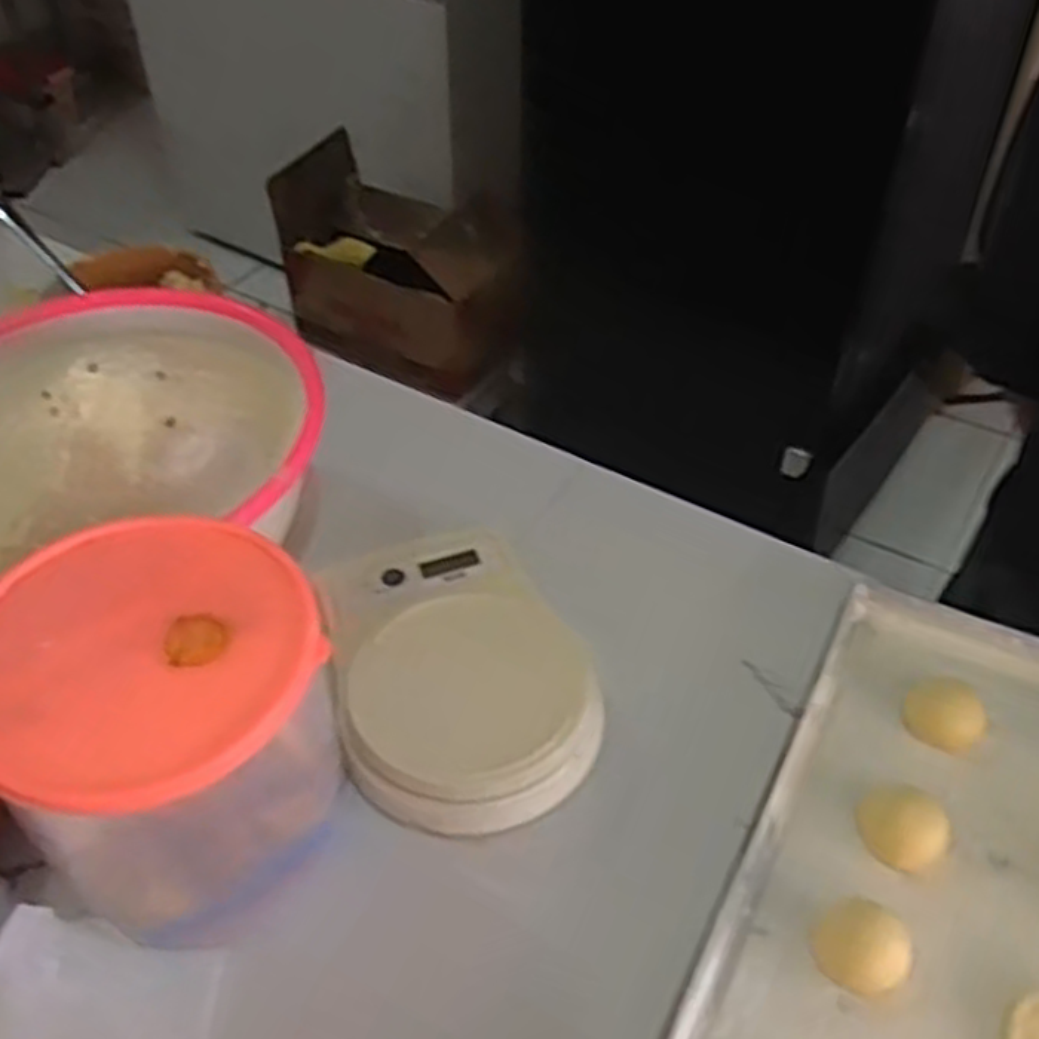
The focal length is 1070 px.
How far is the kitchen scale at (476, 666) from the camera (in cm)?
59.2
